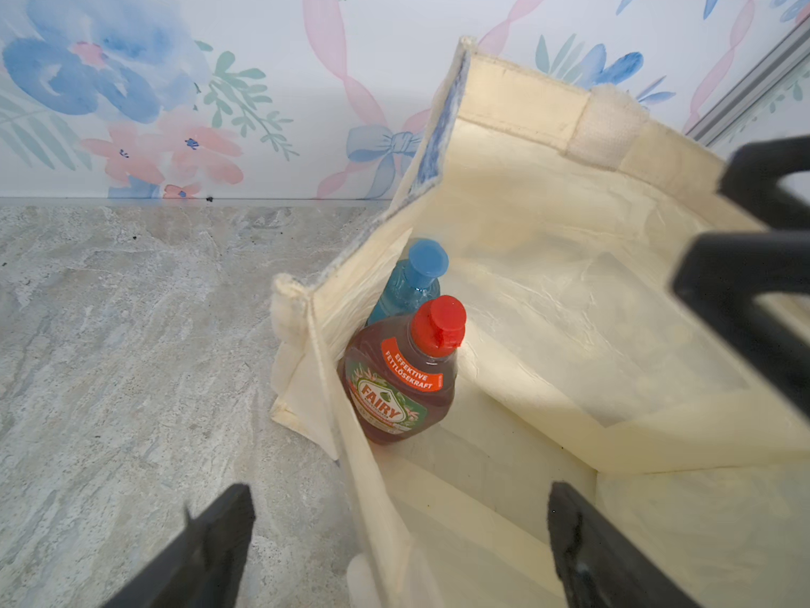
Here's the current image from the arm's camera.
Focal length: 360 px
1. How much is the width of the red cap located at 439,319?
0.030m.
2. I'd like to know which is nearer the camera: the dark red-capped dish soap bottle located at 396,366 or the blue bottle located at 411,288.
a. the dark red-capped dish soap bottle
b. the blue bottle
a. the dark red-capped dish soap bottle
